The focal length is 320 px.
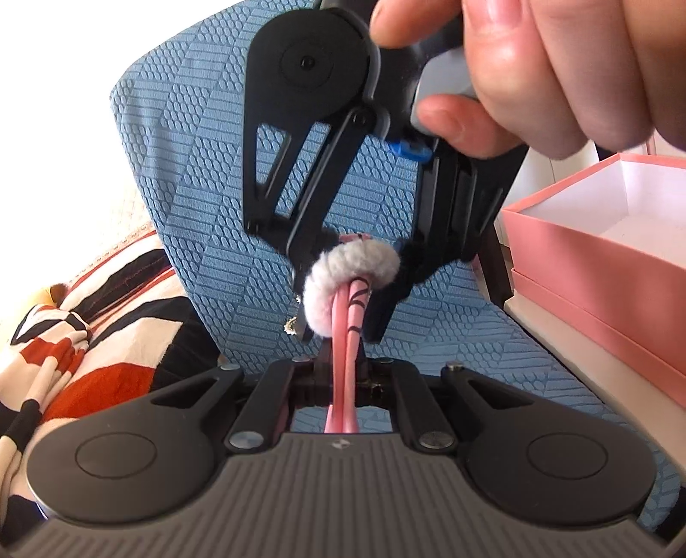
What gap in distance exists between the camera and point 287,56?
0.10m

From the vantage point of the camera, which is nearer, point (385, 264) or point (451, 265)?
point (385, 264)

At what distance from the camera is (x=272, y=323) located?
40.1 centimetres

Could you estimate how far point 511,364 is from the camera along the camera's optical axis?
12.18 inches

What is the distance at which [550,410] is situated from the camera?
62 mm

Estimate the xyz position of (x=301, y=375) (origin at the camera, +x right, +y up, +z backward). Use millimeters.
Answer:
(-13, -35, -102)

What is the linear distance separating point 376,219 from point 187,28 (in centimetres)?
39.6

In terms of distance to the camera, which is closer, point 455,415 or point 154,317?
point 455,415

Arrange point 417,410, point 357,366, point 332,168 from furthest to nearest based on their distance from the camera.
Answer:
point 332,168 > point 357,366 > point 417,410

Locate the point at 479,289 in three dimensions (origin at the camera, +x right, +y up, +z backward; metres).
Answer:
(0.207, -0.028, -0.456)

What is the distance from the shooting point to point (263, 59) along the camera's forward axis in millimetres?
100

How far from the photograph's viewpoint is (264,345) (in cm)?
40.4

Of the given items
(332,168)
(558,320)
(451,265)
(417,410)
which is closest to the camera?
(417,410)

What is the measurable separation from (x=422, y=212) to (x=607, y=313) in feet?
0.82

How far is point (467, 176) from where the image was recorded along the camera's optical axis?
149mm

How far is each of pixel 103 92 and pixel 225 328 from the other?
3.834 feet

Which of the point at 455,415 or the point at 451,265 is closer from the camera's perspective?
the point at 455,415

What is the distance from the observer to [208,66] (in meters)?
0.34

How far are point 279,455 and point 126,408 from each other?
41 mm

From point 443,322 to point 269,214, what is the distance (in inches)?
13.19

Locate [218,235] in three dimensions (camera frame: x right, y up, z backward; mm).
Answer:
(-154, 45, -383)

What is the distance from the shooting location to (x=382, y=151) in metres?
0.39
